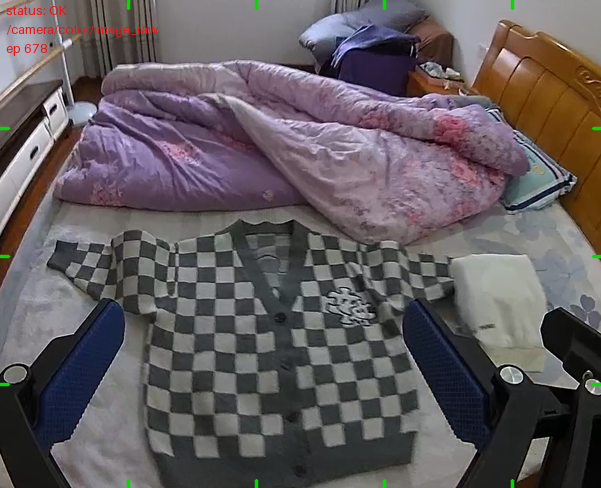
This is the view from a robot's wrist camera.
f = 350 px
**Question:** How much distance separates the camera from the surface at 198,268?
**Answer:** Around 34 inches.

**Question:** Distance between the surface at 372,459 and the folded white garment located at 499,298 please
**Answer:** Around 18 inches.

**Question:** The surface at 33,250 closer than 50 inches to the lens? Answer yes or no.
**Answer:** Yes.

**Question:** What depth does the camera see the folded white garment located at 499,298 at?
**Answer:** Around 28 inches.

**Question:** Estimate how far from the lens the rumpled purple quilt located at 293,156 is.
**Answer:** Around 39 inches.

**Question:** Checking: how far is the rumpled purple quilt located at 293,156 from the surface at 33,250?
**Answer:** Around 32 inches.

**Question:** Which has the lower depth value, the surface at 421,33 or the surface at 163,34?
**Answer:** The surface at 421,33.

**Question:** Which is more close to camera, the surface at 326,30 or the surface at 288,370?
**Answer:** The surface at 288,370.

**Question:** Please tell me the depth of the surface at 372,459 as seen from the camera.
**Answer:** Around 23 inches.

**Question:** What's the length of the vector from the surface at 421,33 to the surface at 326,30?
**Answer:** Around 29 inches.

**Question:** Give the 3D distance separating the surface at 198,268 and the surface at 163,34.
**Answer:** Around 108 inches.

